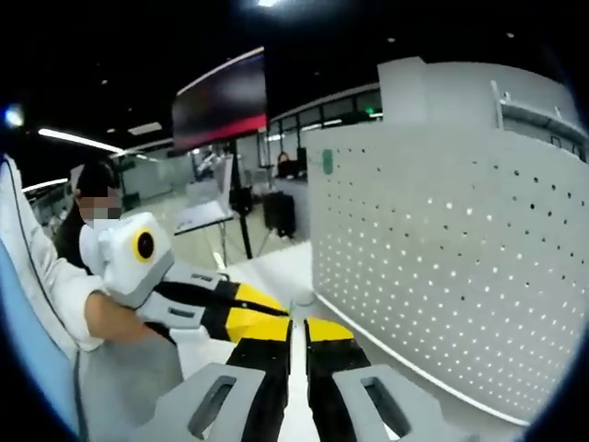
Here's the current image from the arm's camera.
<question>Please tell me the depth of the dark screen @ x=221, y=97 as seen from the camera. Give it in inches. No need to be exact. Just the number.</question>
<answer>23</answer>
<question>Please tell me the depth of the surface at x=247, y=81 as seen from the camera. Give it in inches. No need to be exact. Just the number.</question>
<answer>21</answer>
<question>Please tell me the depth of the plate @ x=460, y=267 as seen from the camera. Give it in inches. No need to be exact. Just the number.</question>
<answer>6</answer>
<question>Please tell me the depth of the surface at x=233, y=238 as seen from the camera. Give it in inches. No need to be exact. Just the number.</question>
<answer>116</answer>
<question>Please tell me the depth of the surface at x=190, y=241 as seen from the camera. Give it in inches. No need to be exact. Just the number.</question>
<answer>115</answer>
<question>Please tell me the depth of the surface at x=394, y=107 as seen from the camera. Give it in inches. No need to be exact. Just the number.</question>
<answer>84</answer>
